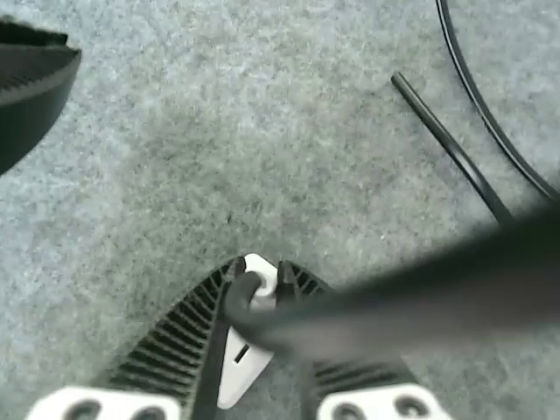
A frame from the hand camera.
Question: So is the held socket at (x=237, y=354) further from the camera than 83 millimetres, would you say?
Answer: yes

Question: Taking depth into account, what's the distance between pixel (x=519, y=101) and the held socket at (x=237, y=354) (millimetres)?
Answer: 167 millimetres

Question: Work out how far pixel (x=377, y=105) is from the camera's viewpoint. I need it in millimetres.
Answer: 184 millimetres

